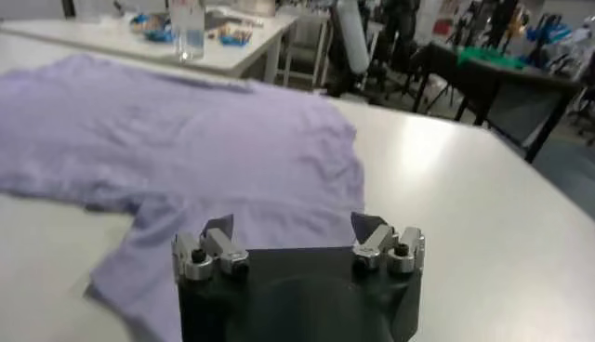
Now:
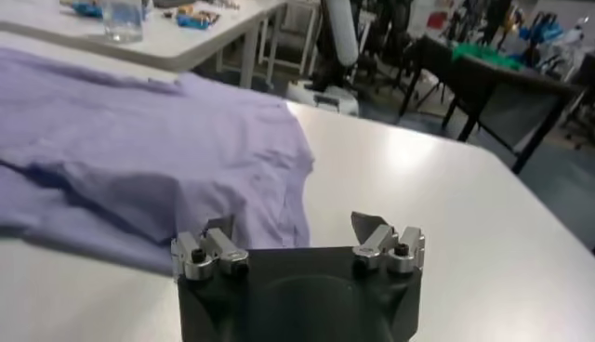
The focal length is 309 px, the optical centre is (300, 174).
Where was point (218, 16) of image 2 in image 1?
[250, 34]
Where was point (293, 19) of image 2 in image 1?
[303, 35]
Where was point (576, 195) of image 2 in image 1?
[589, 188]
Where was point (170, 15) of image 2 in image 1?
[213, 36]
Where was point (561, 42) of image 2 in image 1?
[569, 41]
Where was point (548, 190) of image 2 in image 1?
[561, 183]
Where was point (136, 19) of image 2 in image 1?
[202, 40]
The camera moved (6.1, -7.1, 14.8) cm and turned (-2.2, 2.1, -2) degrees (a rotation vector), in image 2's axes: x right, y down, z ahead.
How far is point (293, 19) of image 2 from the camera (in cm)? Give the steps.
In image 1: (303, 35)
Lens distortion: small
With the camera's turn undone = (303, 35) rotated by (2.2, -2.1, 2) degrees = (297, 20)
Disparity in x = 297 - 293 = 4 px, too small to triangulate
Estimated depth: about 457.9 cm
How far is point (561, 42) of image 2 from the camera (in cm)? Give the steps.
In image 1: (569, 41)
Lens distortion: small
With the camera's turn undone = (569, 41) rotated by (2.2, -2.1, 2) degrees = (558, 40)
Disparity in x = 558 - 561 = -3 px, too small to triangulate
Estimated depth: about 605.6 cm
